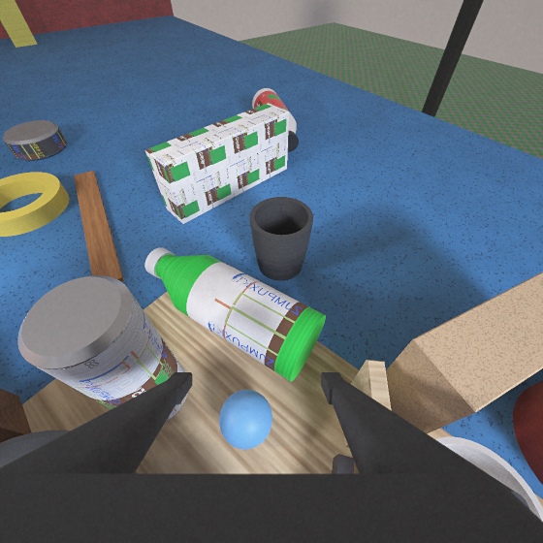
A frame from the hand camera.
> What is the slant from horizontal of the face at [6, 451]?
76°
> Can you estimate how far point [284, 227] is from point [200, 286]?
5.1 in
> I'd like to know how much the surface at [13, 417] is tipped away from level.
90°
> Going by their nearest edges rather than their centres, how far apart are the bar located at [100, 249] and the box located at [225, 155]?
3.1 in
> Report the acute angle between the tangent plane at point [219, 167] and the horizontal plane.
90°
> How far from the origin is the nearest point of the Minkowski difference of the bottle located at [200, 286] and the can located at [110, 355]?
1.4 in
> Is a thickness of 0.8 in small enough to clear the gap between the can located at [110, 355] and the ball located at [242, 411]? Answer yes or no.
yes
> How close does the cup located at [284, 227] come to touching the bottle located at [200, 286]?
1.2 in
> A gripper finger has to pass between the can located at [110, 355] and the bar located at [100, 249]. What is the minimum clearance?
4.6 in
